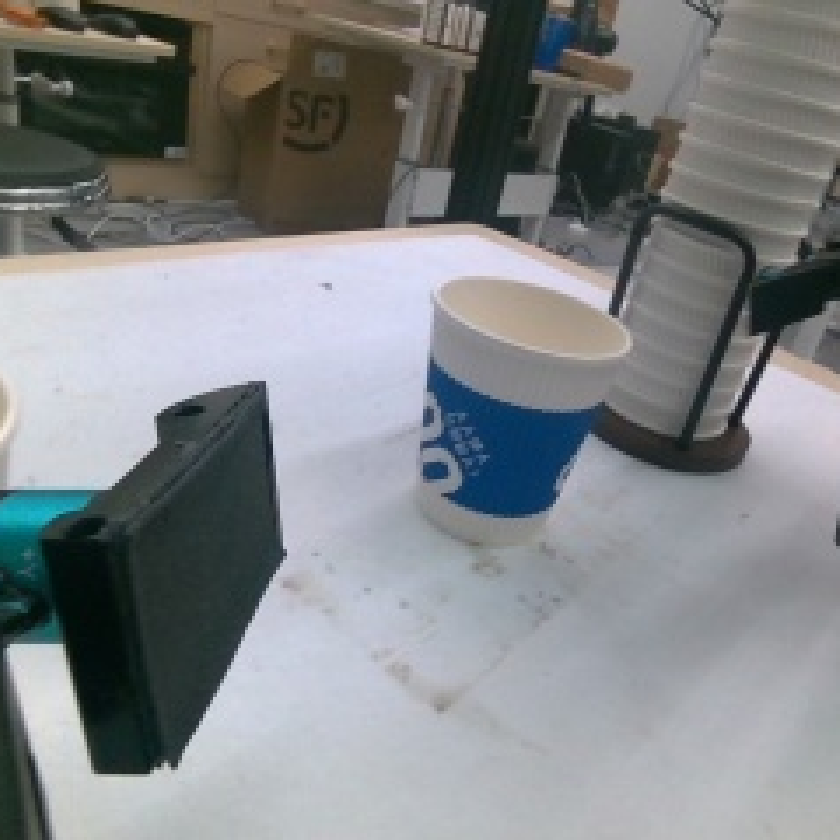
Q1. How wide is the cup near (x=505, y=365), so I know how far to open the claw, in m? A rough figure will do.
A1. 0.06m

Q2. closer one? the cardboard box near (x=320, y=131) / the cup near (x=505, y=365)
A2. The cup

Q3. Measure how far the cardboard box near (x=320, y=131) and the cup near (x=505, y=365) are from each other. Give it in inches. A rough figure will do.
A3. 102in

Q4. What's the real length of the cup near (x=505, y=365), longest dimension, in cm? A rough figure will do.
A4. 11cm

